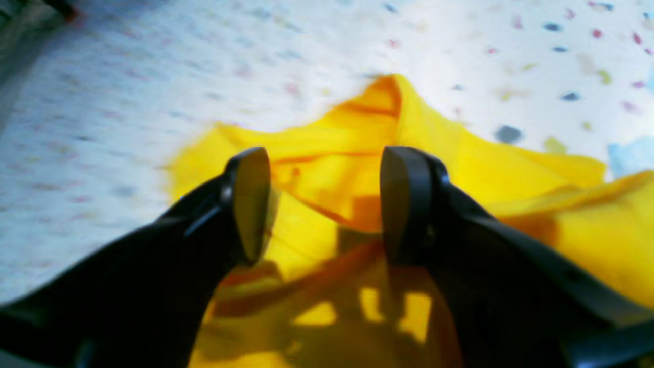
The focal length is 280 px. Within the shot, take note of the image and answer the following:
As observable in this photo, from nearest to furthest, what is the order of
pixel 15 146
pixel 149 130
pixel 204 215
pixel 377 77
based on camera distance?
pixel 204 215
pixel 377 77
pixel 149 130
pixel 15 146

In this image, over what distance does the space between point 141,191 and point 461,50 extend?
0.966 ft

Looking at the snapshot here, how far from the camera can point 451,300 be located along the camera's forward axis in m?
0.08

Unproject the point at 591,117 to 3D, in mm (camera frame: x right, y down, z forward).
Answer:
(142, -38, 149)

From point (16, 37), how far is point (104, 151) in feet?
1.93

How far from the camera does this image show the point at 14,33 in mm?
595

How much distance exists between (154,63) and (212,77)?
0.11 meters

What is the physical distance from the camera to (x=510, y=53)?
0.595 ft

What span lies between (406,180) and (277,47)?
239 mm

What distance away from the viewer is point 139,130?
11.66 inches

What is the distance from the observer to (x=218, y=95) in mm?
273

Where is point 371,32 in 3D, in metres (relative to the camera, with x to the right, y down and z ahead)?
(0.034, -0.131, 0.233)

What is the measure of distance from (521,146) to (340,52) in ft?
0.52

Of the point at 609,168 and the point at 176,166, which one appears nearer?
the point at 609,168

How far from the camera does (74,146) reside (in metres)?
0.33

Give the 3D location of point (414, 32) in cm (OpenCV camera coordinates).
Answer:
(6.5, -12.1, 21.7)

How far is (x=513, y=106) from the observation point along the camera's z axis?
168 millimetres

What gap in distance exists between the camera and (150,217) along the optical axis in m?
0.24

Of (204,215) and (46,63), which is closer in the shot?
(204,215)

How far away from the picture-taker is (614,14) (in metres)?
0.17

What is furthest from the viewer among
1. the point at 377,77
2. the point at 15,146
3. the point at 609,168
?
the point at 15,146

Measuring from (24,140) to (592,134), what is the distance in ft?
2.01

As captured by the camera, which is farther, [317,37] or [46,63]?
[46,63]
